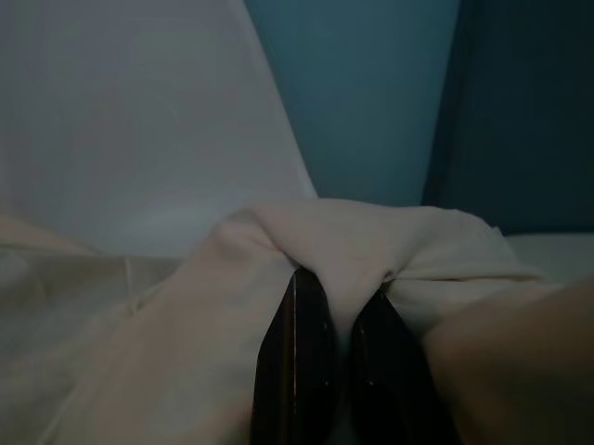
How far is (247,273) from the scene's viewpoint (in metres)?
0.12

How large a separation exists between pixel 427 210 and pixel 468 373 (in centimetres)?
6.2

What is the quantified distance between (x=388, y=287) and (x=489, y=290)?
2.6cm

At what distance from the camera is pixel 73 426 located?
0.12m

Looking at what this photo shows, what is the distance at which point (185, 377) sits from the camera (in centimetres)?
9.8

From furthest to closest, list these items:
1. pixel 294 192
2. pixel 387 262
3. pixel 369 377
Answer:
pixel 294 192, pixel 387 262, pixel 369 377

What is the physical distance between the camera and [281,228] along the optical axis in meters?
0.11

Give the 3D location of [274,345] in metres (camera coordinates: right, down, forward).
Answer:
(-0.004, 0.025, 0.074)

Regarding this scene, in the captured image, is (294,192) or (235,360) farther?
(294,192)

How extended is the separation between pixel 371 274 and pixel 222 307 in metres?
0.05

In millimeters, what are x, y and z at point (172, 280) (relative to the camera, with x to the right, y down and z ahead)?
(-45, 23, 136)

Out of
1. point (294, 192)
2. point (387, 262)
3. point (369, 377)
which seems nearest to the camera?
point (369, 377)

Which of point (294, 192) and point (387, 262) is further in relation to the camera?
point (294, 192)

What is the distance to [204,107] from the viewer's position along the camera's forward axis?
43.5cm

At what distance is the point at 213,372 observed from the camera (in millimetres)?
93

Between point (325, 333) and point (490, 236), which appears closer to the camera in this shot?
point (325, 333)

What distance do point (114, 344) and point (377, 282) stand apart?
0.324 ft

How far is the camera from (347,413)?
0.239 ft

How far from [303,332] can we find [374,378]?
15 mm

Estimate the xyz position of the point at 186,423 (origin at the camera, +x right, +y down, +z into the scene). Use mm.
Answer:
(-26, 48, 88)

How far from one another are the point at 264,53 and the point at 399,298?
1.311 ft

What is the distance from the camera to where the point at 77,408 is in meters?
0.12

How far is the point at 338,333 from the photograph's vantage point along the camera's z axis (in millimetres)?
77
